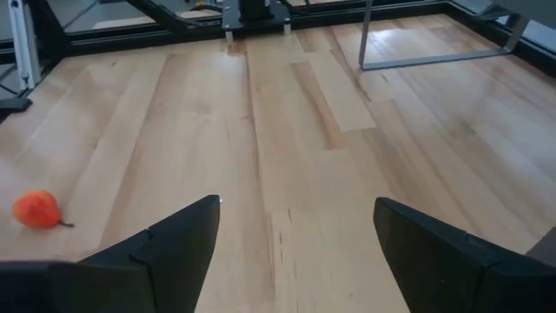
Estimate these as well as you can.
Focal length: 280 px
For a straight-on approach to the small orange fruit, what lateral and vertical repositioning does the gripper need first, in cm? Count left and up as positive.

[21.5, -7.3]

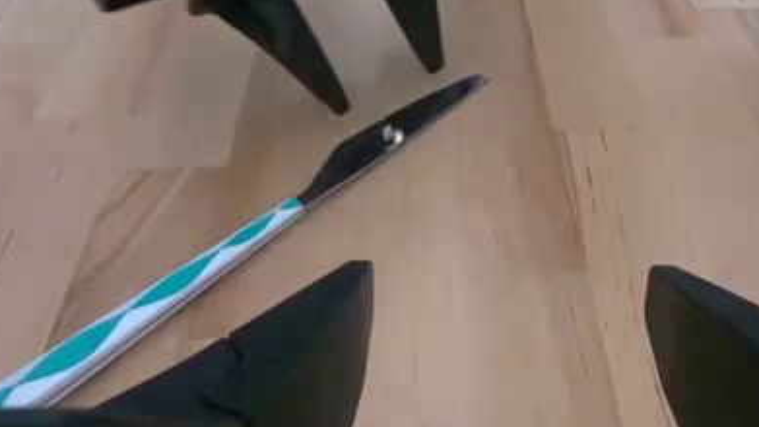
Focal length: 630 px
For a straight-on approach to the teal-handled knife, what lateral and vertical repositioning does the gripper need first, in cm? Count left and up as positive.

[13.9, -7.2]

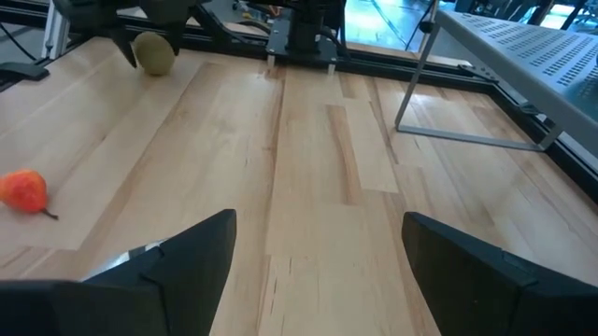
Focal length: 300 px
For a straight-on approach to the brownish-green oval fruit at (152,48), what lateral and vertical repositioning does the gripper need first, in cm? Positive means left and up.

[21.1, 6.8]

